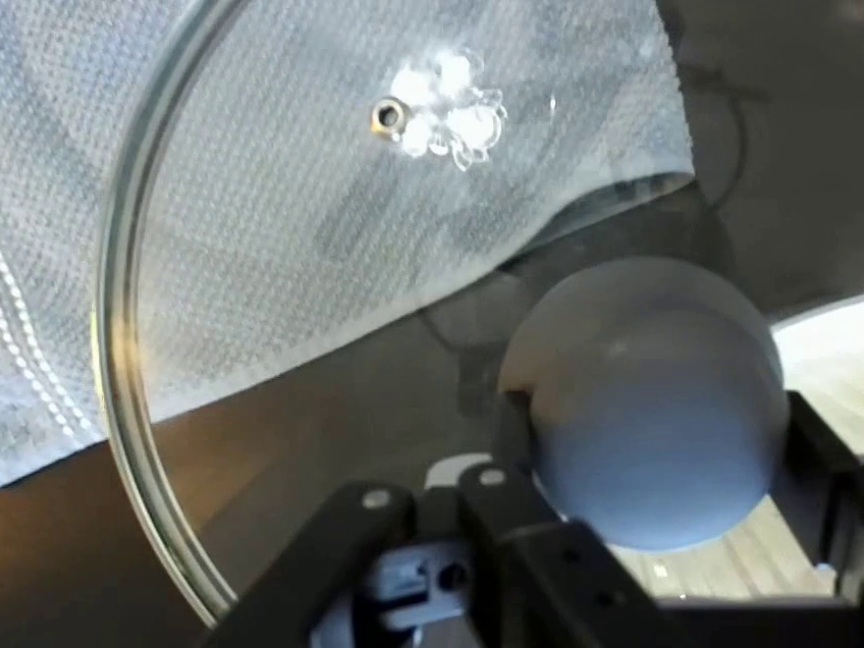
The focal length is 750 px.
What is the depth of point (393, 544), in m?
0.110
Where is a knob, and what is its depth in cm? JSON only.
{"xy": [657, 401], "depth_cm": 14.4}
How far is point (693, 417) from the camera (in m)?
0.143
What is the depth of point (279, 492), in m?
0.303
